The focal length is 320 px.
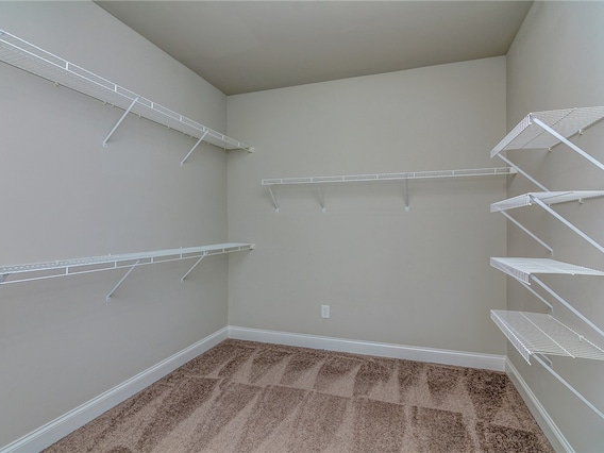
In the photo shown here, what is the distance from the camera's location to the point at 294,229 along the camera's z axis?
2925 millimetres

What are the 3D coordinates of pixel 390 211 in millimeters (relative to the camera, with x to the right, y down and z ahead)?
(737, -128, 2655)

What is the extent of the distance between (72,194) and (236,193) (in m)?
1.54

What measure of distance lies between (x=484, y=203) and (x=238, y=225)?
2.12 meters

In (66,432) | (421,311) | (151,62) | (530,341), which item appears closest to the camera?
(530,341)

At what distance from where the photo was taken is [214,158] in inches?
114

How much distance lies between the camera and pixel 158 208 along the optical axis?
224 cm

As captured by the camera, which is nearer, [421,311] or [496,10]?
[496,10]

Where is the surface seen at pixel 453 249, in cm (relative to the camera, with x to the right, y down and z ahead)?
(119, 18, 251)

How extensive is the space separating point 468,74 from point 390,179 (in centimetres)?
97

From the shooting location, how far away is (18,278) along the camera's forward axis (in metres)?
1.47

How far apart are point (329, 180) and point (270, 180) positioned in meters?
0.52

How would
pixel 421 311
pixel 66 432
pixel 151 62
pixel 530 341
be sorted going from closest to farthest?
pixel 530 341 → pixel 66 432 → pixel 151 62 → pixel 421 311

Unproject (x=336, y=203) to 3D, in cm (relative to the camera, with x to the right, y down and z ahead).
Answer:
(30, -20, 280)

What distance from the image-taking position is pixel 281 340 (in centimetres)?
294

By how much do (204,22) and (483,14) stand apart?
1692 mm

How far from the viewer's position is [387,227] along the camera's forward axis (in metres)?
2.66

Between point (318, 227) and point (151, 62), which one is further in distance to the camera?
point (318, 227)

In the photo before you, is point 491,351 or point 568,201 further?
point 491,351

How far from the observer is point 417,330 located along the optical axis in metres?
2.60

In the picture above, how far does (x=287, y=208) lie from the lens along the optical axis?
9.67 ft

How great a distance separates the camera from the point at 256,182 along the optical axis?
304cm

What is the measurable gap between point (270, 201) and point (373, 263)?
3.60 ft
